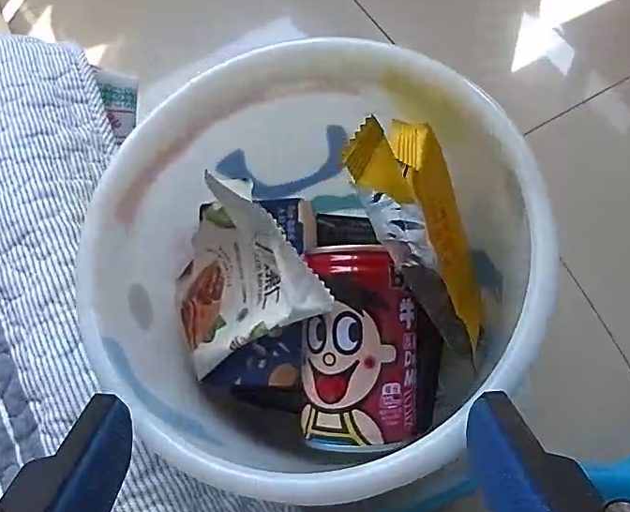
If I'm looking through this camera, how far away is point 452,447? No need to be exact.

177 millimetres

If I'm looking through this camera, how far away is point 172,135? No need to be exact.

253 millimetres

If I'm looking through this camera, how far away is point 60,509? No need to be exact.

79 millimetres

If I'm looking through this camera, how far away is point 327,489? No need to be exact.

179 millimetres

